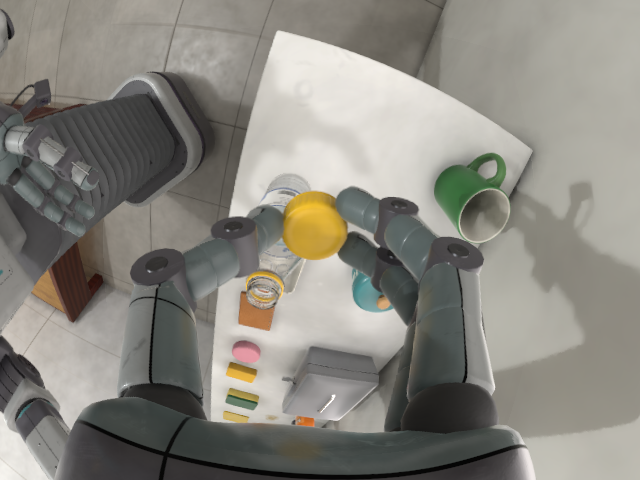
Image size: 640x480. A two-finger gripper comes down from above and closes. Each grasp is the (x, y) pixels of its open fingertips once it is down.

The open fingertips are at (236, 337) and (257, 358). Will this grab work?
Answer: Yes

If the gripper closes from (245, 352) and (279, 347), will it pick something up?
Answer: No

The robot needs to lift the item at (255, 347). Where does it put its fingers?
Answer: [[228, 343], [265, 353]]

